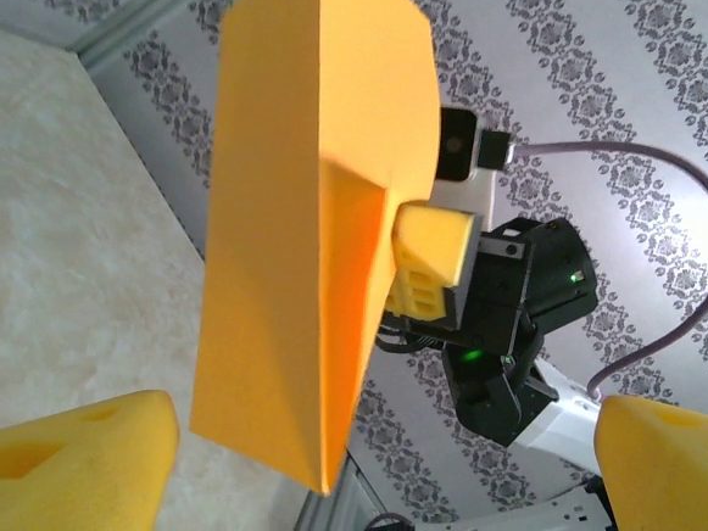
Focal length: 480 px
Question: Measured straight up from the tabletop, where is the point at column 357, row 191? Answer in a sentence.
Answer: It's 33.4 cm up.

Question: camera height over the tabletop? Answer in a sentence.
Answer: It's 35.9 cm up.

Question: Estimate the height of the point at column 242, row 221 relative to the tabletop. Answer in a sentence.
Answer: It's 29.6 cm up.

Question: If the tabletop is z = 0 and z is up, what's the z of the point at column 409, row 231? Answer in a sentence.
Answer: It's 34.0 cm up.

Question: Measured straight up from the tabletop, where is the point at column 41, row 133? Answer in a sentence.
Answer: Its height is 0.0 cm.

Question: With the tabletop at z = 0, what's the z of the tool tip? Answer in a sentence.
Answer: The drop is 32.7 cm.

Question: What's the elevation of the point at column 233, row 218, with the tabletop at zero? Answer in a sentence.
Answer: Its height is 29.3 cm.

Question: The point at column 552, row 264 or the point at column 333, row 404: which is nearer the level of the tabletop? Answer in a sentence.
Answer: It's the point at column 333, row 404.

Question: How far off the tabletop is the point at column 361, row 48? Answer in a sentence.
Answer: Its height is 36.0 cm.

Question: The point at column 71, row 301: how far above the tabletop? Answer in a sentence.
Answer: Its height is 0.0 cm.

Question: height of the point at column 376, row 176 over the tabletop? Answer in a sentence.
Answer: It's 34.1 cm up.

